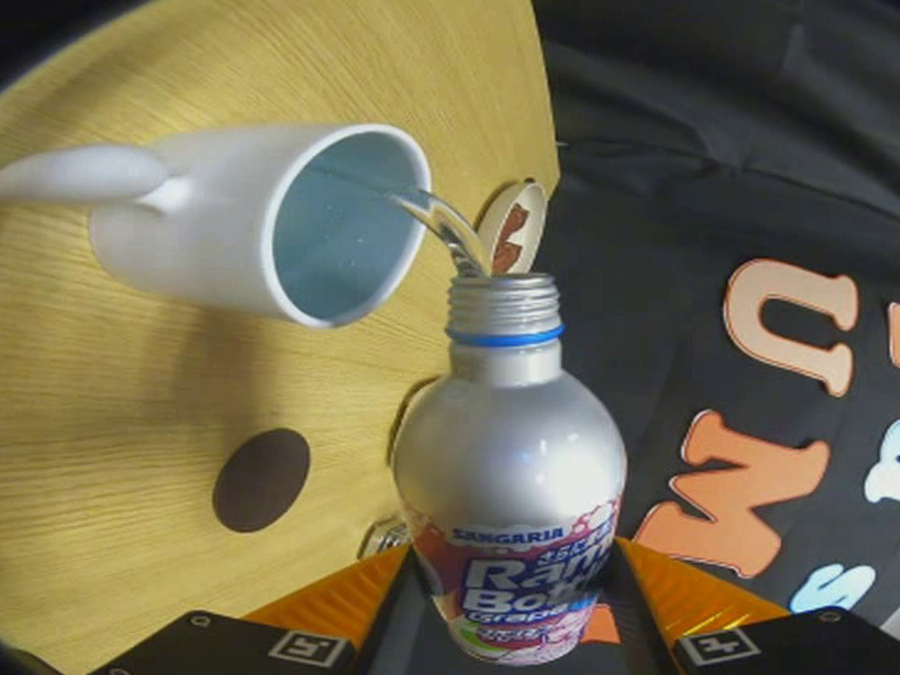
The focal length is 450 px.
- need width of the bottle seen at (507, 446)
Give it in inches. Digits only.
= 2.4
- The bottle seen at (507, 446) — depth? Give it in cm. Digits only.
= 10.2
